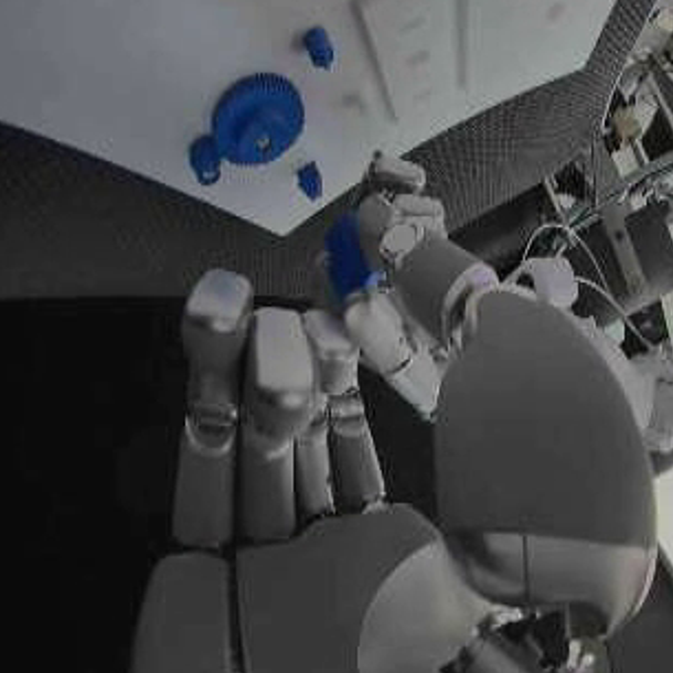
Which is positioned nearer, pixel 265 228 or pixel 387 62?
pixel 387 62

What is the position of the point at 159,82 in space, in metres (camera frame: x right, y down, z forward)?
(-0.099, -0.107, 0.125)

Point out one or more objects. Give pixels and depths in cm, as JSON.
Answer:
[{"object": "blue gear", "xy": [259, 124], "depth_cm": 16.3}]

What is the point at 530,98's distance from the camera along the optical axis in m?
0.243

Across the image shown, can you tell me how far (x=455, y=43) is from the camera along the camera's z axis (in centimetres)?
15.9

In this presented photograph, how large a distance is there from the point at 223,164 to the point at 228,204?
0.048 meters

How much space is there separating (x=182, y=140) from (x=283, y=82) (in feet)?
0.236

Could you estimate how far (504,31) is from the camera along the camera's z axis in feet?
0.504

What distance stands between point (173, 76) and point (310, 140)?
11.8 cm

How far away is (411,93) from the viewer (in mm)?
201

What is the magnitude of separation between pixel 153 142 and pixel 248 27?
82mm

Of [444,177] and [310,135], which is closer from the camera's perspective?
[310,135]

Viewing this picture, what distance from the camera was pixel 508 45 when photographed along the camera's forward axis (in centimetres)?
16.6

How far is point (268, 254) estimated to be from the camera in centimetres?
38.9

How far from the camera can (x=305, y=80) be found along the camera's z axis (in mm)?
166

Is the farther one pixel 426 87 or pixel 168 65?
pixel 426 87

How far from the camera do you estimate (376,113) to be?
0.218 meters

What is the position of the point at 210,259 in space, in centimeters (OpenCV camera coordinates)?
(-14.7, -7.0, 33.0)
